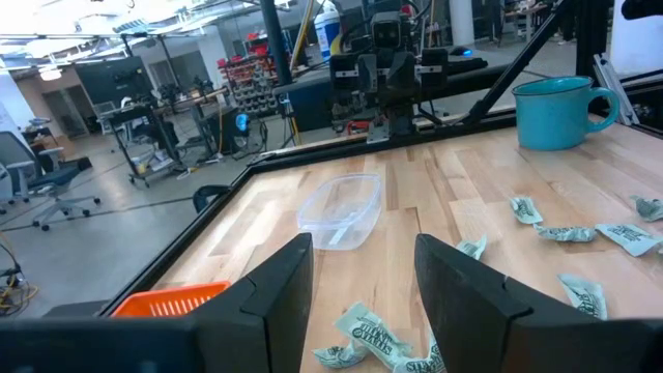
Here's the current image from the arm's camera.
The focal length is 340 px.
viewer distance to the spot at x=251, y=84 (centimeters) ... 336.7
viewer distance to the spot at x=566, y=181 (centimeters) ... 34.3
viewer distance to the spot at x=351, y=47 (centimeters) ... 50.7
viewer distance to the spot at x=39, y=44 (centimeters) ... 345.8
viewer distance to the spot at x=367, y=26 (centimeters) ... 50.9
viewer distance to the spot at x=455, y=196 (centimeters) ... 37.1
